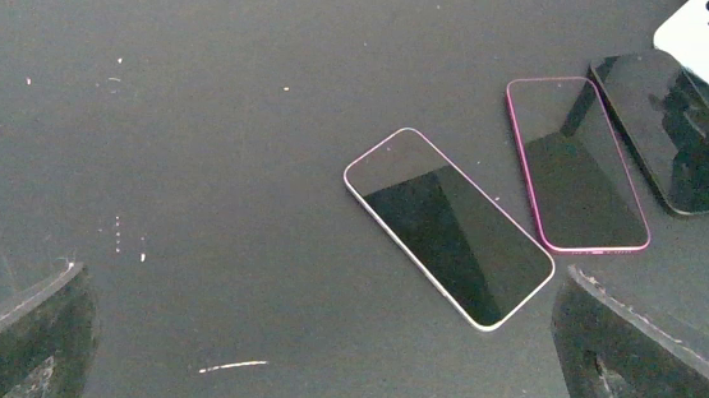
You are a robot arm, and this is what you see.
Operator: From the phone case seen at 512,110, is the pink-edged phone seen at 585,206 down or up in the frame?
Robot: Down
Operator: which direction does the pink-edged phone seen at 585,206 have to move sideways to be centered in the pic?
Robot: Left
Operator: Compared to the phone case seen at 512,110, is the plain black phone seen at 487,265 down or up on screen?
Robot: Down
